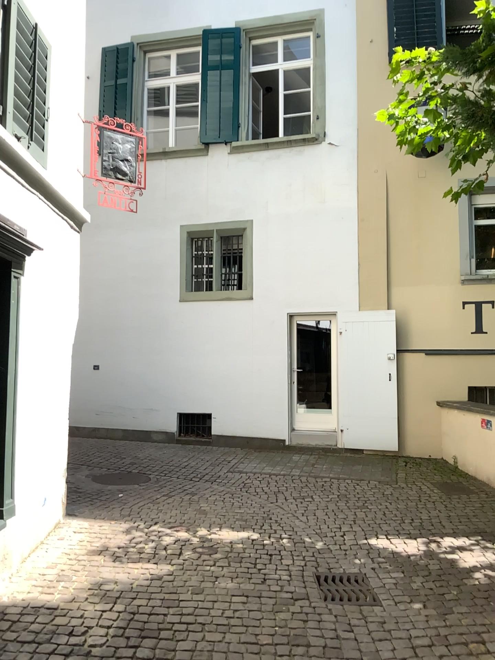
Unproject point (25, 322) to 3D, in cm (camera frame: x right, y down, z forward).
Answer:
(-171, -4, 422)

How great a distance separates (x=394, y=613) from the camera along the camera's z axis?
3.40 metres

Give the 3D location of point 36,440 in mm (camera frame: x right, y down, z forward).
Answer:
(-1676, 890, 4336)

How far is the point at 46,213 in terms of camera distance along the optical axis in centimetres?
444

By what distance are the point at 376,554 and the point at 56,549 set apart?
251cm

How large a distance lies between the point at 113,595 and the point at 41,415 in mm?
1555

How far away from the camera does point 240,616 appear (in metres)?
3.32

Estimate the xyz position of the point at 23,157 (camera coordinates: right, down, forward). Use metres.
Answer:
(-1.65, -1.25, 4.02)

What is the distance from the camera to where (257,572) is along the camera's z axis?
13.1 feet

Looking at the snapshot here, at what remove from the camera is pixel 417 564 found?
418 cm

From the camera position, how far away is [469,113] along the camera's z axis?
397 centimetres

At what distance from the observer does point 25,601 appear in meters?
3.35

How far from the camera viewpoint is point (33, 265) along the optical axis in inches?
167

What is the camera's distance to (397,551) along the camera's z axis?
445cm
